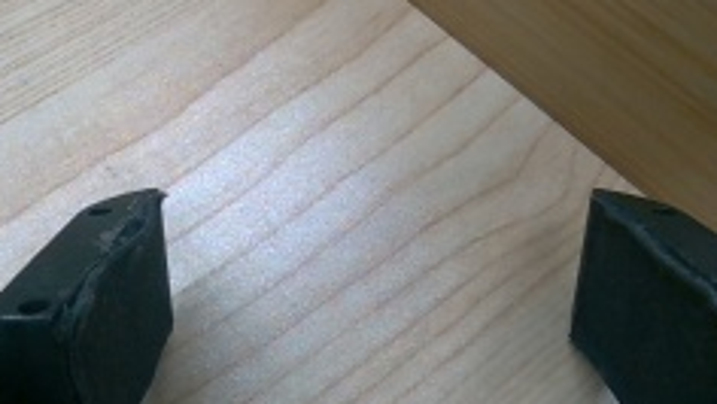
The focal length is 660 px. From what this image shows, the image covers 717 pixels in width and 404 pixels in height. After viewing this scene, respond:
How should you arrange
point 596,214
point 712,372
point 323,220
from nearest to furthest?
point 712,372, point 596,214, point 323,220

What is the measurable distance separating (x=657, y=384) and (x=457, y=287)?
1.44 inches

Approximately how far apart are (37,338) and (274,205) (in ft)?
0.185

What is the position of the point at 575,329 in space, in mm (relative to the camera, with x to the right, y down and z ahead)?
(34, 20, 103)

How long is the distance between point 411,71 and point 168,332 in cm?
6.7

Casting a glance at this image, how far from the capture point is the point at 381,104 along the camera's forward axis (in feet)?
0.411

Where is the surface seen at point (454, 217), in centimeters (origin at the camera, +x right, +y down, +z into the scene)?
(1.6, 0.3, 11.4)

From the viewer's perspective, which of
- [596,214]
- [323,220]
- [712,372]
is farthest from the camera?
[323,220]

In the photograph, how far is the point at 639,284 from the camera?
0.265ft

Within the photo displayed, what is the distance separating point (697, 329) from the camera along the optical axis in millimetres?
71

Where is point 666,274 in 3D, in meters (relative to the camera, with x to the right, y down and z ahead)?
(0.035, 0.008, 0.076)

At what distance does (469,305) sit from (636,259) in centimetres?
3.1

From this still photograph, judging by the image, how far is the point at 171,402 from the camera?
3.76 inches

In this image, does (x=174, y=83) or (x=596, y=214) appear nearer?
(x=596, y=214)

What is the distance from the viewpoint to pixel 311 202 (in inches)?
4.49

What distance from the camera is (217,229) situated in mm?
110

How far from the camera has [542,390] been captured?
0.326 feet

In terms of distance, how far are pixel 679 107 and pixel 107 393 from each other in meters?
0.089

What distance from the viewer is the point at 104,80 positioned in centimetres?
12.5

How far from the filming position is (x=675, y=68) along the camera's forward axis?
99mm

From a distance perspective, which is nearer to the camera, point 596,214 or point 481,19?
point 596,214

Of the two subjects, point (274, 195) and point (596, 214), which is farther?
point (274, 195)

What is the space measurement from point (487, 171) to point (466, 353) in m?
0.034
